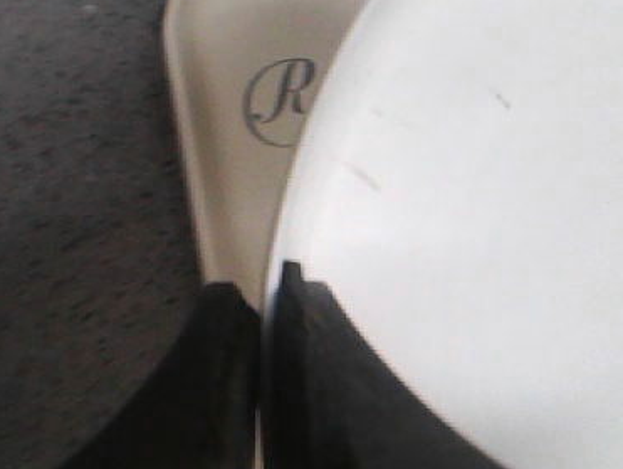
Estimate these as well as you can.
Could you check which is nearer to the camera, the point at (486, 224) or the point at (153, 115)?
The point at (486, 224), by the look of it.
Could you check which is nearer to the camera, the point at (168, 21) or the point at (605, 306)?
The point at (605, 306), by the look of it.
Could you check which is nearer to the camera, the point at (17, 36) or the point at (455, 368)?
The point at (455, 368), by the look of it.
